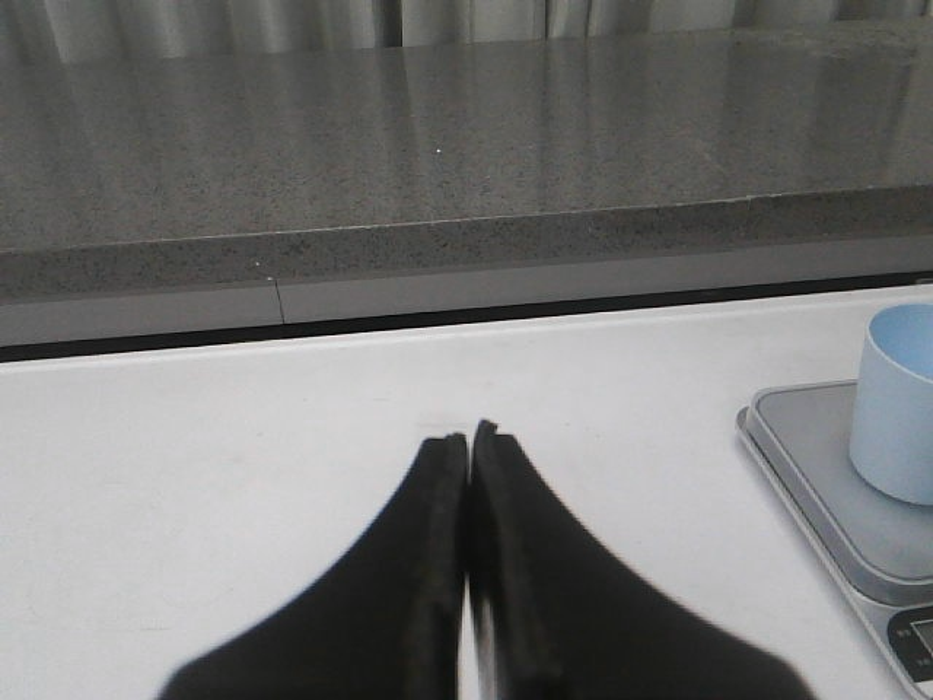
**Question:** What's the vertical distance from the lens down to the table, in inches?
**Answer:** 12.7 inches.

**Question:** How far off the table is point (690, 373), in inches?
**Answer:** 0.0 inches.

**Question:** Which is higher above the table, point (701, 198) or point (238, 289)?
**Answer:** Point (701, 198).

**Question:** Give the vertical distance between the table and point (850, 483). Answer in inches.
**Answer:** 1.5 inches.

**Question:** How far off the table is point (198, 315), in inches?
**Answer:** 1.1 inches.

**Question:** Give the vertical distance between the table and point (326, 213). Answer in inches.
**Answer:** 3.7 inches.

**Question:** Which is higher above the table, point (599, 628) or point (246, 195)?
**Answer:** Point (599, 628).

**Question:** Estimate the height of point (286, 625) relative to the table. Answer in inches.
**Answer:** 10.4 inches.

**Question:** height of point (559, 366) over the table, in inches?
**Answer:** 0.0 inches.

